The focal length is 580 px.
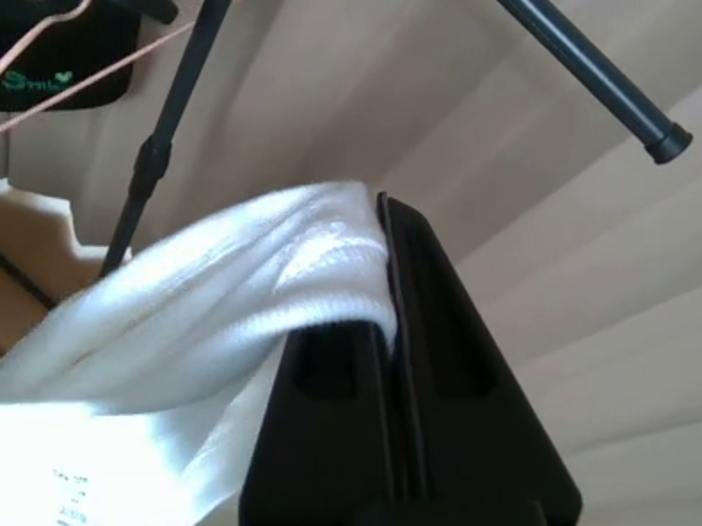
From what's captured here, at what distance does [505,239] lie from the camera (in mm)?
771

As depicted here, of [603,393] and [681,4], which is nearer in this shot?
[681,4]

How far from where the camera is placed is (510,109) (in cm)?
65.2

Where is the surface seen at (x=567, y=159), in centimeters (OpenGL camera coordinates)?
(24.5, 11.9, -65.6)

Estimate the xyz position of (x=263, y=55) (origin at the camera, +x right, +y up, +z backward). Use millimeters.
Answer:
(-119, 284, -771)

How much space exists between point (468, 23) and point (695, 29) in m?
0.21

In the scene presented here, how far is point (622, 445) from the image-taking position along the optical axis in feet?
2.96

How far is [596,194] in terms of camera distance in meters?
0.67

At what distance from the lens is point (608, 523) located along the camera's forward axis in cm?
105.6

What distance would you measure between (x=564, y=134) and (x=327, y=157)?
13.30 inches

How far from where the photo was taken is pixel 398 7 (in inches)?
25.37

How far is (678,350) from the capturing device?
2.434ft

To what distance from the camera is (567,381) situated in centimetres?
87.8

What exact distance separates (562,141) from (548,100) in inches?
1.99

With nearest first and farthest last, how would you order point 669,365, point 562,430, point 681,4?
1. point 681,4
2. point 669,365
3. point 562,430

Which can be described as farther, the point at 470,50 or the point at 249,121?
the point at 249,121

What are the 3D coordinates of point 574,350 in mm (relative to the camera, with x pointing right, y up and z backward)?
(317, -124, -832)

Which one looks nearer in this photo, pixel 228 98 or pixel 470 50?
pixel 470 50

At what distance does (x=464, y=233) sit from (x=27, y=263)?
1023 millimetres

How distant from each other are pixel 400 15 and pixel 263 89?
24.6 centimetres

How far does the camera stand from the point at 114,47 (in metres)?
0.73

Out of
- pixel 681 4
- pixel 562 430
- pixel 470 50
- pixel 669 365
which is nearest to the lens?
pixel 681 4

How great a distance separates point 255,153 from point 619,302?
0.57m
